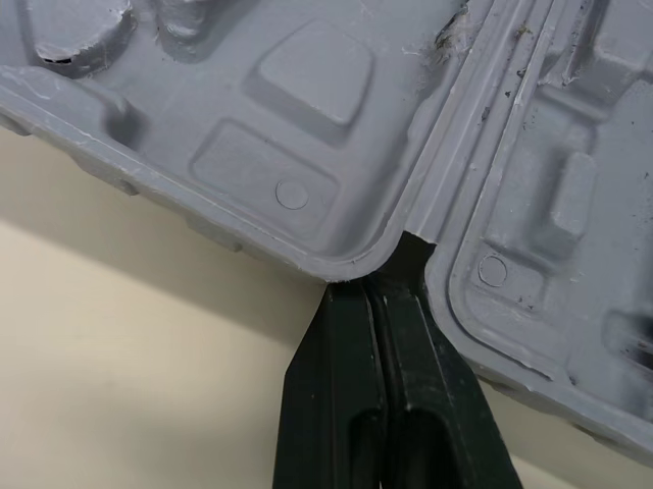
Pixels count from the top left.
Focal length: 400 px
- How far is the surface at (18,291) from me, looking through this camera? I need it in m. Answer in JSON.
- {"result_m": 0.089}
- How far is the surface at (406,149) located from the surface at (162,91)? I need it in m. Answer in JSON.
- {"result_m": 0.063}
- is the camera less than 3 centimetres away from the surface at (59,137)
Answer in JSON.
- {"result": false}
